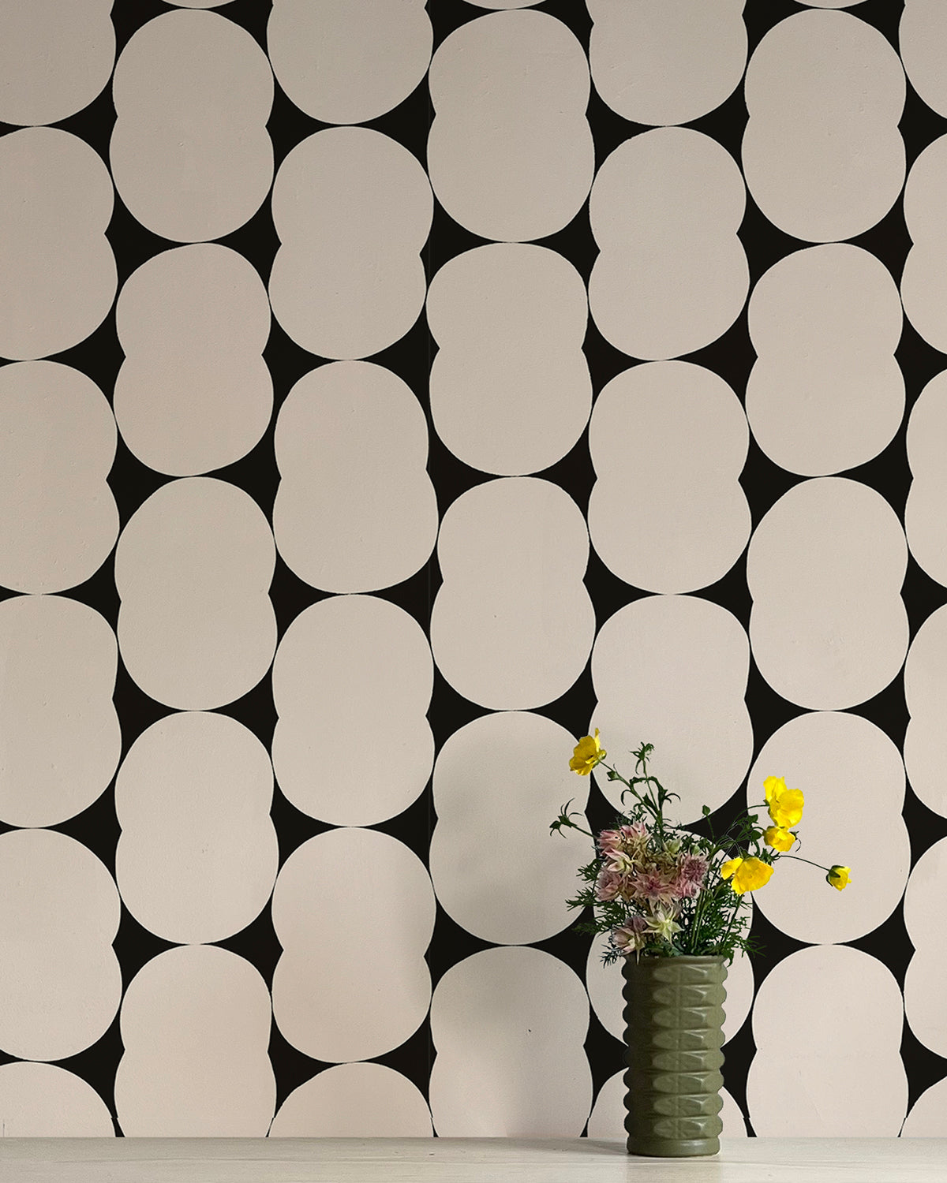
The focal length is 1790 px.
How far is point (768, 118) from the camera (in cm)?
203.4
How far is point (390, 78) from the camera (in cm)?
204.6
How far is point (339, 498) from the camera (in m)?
2.00
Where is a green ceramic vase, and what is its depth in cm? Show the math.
Location: (674, 1054)
Opposite edges: (674, 957), (674, 1156)
Size in pixels = 1156 − 957 = 199 px
Real size ≈ 19.9 cm
Distance = focal length × real size ÷ size in pixels = 1790 × 19.9 ÷ 199 = 179.0 cm
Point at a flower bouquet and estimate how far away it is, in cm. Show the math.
Location: (675, 939)
Opposite edges: (650, 744), (671, 1156)
Size in pixels = √((671 − 650)² + (1156 − 744)²) = 413 px
Real size ≈ 41.5 cm
Distance = focal length × real size ÷ size in pixels = 1790 × 41.5 ÷ 413 = 179.9 cm
